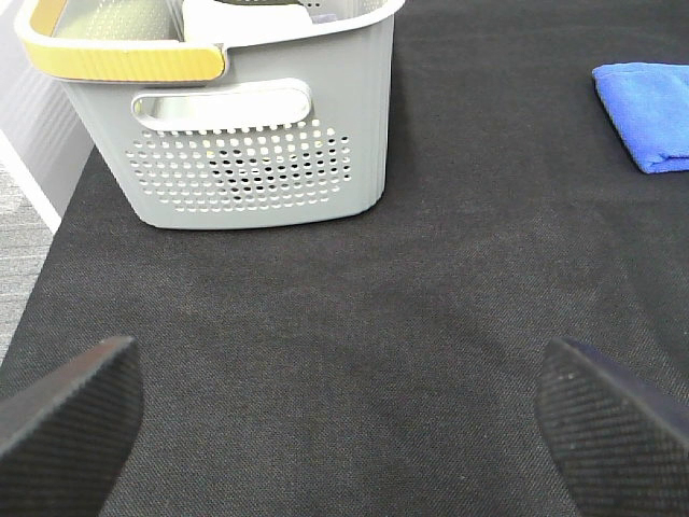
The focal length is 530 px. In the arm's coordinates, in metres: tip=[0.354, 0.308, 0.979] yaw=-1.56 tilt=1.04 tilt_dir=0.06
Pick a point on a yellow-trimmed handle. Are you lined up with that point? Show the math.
Yellow-trimmed handle: at (117, 60)
Spot straight below the gripper: below the picture
Offset right in the picture ≈ -0.141 m
Offset up in the picture ≈ 0.238 m
Picture right, in the arm's axes = (cos(yaw), sin(yaw)) = (cos(-1.56), sin(-1.56)) = (0.011, -1.000)
Picture up, in the arm's axes = (-sin(yaw), cos(yaw)) = (1.000, 0.011)
Move = offset right · picture right + offset up · picture up = -0.141 · (0.011, -1.000) + 0.238 · (1.000, 0.011) = (0.236, 0.144) m
Goal = tip + move = (0.354, 0.308) + (0.236, 0.144) = (0.590, 0.452) m
Length of the move = √(0.236² + 0.144²) = 0.276 m
Lined up (within 0.02 m)? 0.276 ≥ 0.02, so no
